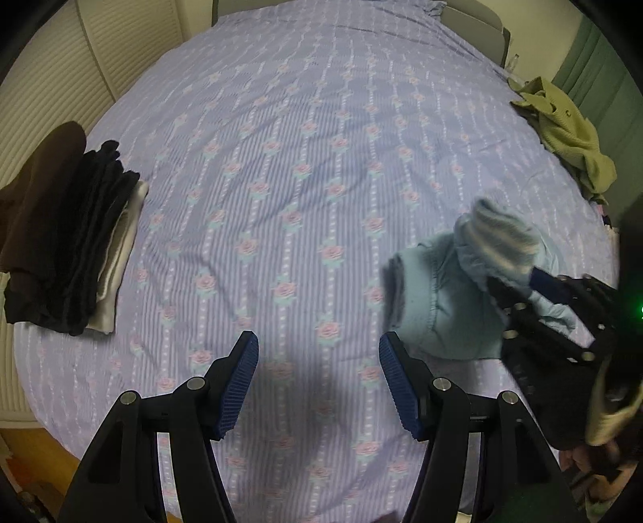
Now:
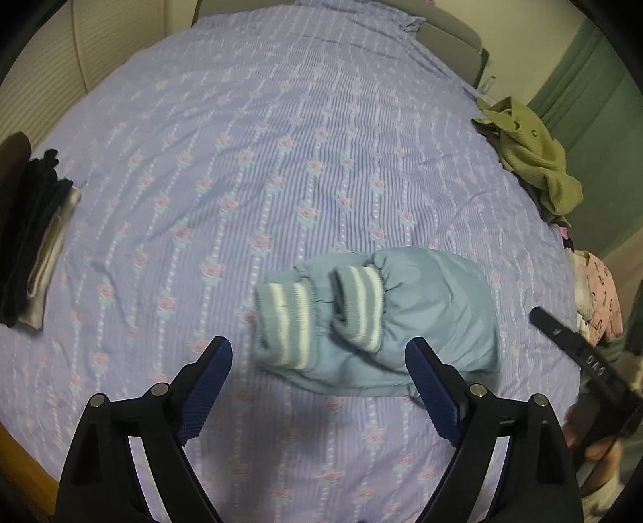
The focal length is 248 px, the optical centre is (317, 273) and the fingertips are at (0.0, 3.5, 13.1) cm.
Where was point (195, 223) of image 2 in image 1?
[304, 207]
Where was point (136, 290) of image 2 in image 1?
[245, 279]
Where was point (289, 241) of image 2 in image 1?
[401, 222]
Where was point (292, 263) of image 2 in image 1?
[407, 242]
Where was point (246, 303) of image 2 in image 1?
[372, 282]
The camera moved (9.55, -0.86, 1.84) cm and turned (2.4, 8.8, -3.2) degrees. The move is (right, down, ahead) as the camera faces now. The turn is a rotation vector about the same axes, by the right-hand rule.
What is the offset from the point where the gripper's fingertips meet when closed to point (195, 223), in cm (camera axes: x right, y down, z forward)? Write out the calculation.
In image 1: (304, 207)
Lens distortion: too large to triangulate
Depth by eye ~ 28.0 cm
Right of the camera ~ -15.5 cm
Down from the camera ~ -6.4 cm
Offset = (right, down, depth) - fingertips = (-15.5, -6.4, 28.0) - (0.0, 3.5, 13.1) = (-15.5, -9.9, 14.9) cm
Between the fingers? no
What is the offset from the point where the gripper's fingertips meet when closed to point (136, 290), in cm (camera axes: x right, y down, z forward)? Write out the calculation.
In image 1: (245, 279)
Lens distortion: too large to triangulate
Depth by eye ~ 23.9 cm
Right of the camera ~ -21.8 cm
Down from the camera ~ 2.0 cm
Offset = (right, down, depth) - fingertips = (-21.8, 2.0, 23.9) - (0.0, 3.5, 13.1) = (-21.8, -1.5, 10.8) cm
Between the fingers? no
